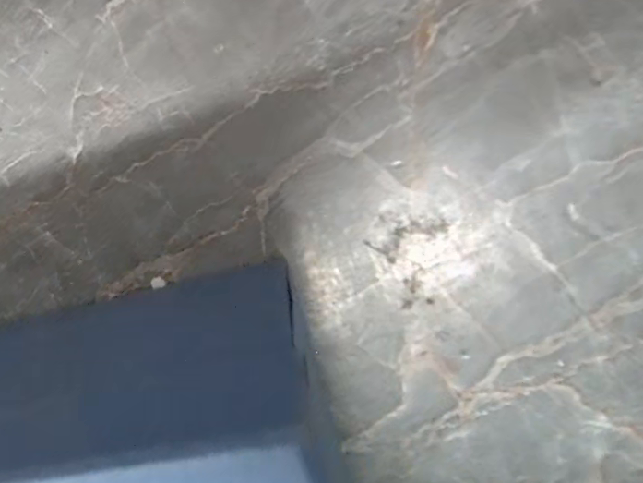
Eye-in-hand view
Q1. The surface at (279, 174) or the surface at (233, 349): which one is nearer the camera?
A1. surface at (233, 349)

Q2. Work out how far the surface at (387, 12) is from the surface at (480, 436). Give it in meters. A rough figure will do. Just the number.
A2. 0.12

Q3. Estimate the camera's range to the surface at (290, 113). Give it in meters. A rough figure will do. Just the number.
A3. 0.17

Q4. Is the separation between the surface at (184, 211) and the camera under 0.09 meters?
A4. nope

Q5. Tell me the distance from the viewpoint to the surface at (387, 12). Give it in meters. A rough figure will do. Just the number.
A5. 0.16

